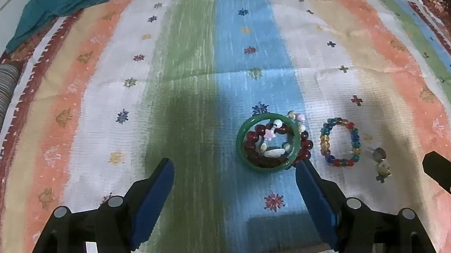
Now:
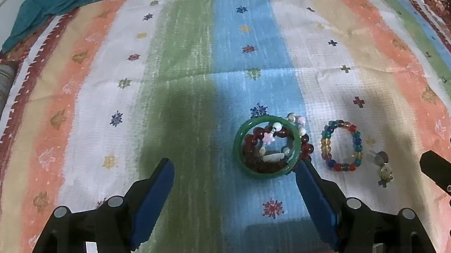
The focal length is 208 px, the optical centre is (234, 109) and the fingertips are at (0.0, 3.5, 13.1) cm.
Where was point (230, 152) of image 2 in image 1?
[232, 148]
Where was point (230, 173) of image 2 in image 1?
[232, 168]
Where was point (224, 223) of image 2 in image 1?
[227, 215]
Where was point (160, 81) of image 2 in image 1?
[164, 80]
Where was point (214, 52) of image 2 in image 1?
[217, 54]
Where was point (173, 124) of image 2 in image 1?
[178, 123]
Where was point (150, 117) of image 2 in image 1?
[155, 115]
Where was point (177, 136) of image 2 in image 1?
[182, 134]
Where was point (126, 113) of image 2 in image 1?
[132, 111]
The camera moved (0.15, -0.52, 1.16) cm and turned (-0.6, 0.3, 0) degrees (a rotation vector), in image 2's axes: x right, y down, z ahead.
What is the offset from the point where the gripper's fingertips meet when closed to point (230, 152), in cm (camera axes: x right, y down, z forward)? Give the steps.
Match in image 1: (232, 148)
Lens distortion: small
Without the rotation = (232, 148) rotated by (0.6, -0.3, 0) degrees = (231, 146)
Disparity in y = 146 − 152 = -6 px, too small to triangulate
Depth by eye ≈ 23.0 cm
Right of the camera ≈ -0.5 cm
Down from the camera ≈ 4.9 cm
From the fingertips = (right, down, depth) − fingertips = (-0.5, 4.9, 23.0) − (0.0, 3.5, 13.1) = (-0.5, 1.4, 9.9) cm
Would closing now pinch that exact spot? no
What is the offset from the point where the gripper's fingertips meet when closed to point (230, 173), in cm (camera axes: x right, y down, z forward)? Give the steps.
Match in image 1: (232, 168)
Lens distortion: small
Without the rotation = (232, 168) rotated by (0.6, -0.3, 0) degrees = (231, 166)
Disparity in y = 166 − 173 = -7 px, too small to triangulate
Depth by eye ≈ 21.7 cm
Right of the camera ≈ -0.5 cm
Down from the camera ≈ 6.9 cm
From the fingertips = (right, down, depth) − fingertips = (-0.5, 6.9, 21.7) − (0.0, 3.5, 13.1) = (-0.5, 3.4, 8.6) cm
Would closing now pinch that exact spot? no
